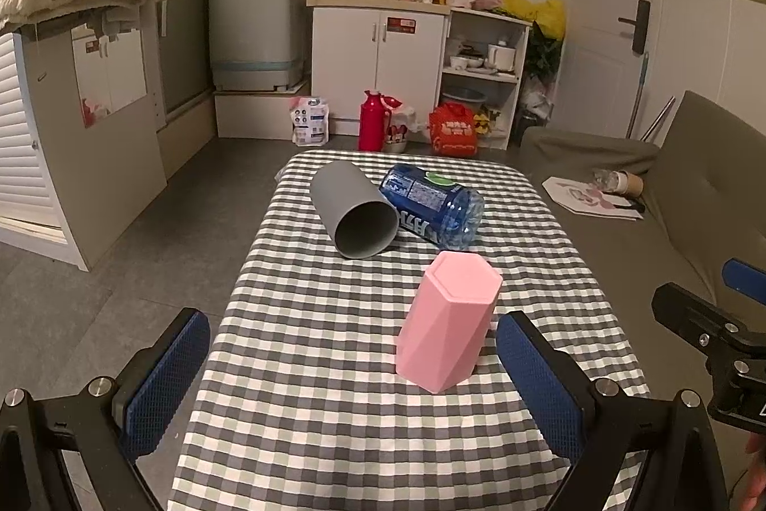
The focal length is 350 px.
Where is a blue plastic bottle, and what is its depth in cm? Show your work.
Position in the image: (436, 206)
Edge pixels: (417, 233), (443, 177)
Span in pixels = √((443 − 417)² + (233 − 177)²) = 62 px
Actual span ≈ 6.9 cm
Depth = focal length × actual span / span in pixels = 350 × 6.9 / 62 = 39.0 cm
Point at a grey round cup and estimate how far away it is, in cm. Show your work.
Position in the image: (359, 220)
Edge pixels: (318, 171), (383, 249)
Span in pixels = √((383 − 318)² + (249 − 171)²) = 102 px
Actual span ≈ 11.3 cm
Depth = focal length × actual span / span in pixels = 350 × 11.3 / 102 = 38.8 cm
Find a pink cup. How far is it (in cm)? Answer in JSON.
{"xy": [442, 336], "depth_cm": 21.2}
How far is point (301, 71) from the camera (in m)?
1.90
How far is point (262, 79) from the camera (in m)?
1.77
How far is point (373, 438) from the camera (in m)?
0.21
